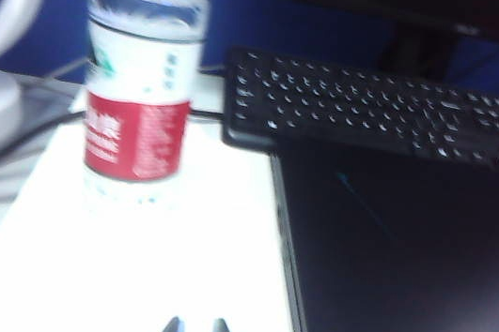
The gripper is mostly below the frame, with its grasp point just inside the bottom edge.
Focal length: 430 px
Operator: Side of the bottle at (143, 75) with respect to the end effector: left or right?
Robot: left
Operator: Where along the depth axis is the bottle at (143, 75), counting from the camera in m? Roughly is fine.
Robot: 0.23
